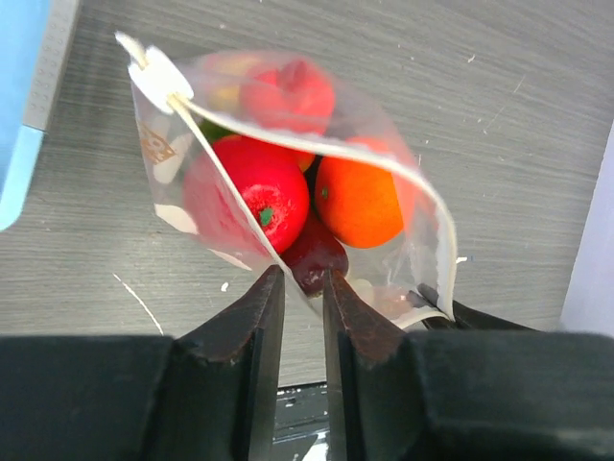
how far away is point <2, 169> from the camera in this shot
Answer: It's about 0.265 metres away.
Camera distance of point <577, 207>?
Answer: 0.595 metres, roughly.
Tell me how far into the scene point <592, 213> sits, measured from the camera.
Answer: Somewhere near 0.616 metres.
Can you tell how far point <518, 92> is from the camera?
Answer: 0.482 metres, roughly.
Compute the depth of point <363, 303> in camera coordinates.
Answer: About 0.104 metres.
